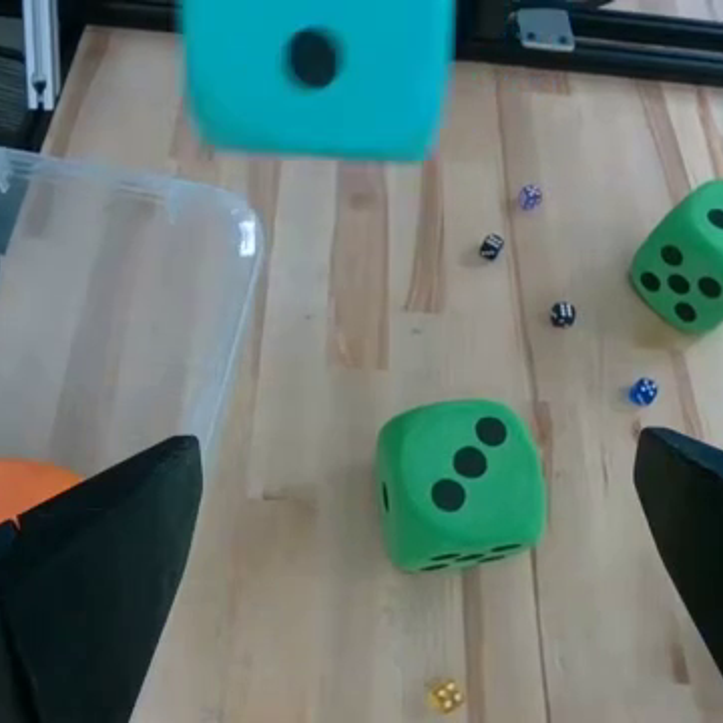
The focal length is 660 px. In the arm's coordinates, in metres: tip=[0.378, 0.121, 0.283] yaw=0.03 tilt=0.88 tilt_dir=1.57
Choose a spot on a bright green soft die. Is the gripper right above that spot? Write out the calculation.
Bright green soft die: at (458, 454)
Where the gripper would land: (368, 654)
Error right in the picture ~ 0.044 m
Error up in the picture ~ 0.088 m
Picture right, in the arm's axes = (cos(yaw), sin(yaw)) = (cos(0.03), sin(0.03)) = (1.000, 0.030)
Picture up, in the arm's axes = (-sin(yaw), cos(yaw)) = (-0.030, 1.000)
Move = error right * picture right + error up * picture up = 0.044 * (1.000, 0.030) + 0.088 * (-0.030, 1.000) = (0.041, 0.089) m
Target = tip + move = (0.378, 0.121) + (0.041, 0.089) = (0.419, 0.210) m
Distance to move = sqrt(0.041**2 + 0.089**2) = 0.098 m
Lined up (within 0.02 m)? 0.098 >= 0.02, so no
